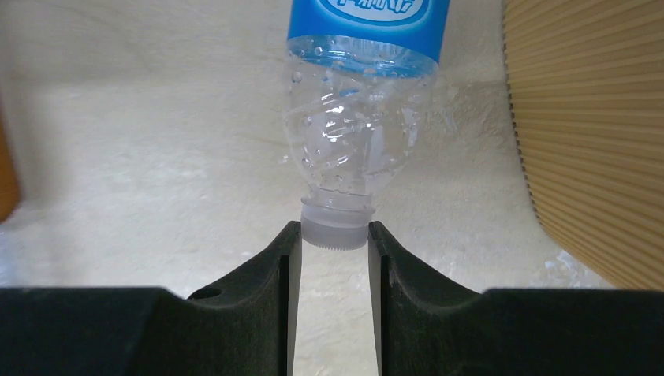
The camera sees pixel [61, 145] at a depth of 19 centimeters.
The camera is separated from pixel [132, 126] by 19 centimeters.
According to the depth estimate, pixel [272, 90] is 19 centimeters from the camera.
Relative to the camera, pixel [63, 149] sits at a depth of 19 centimeters.
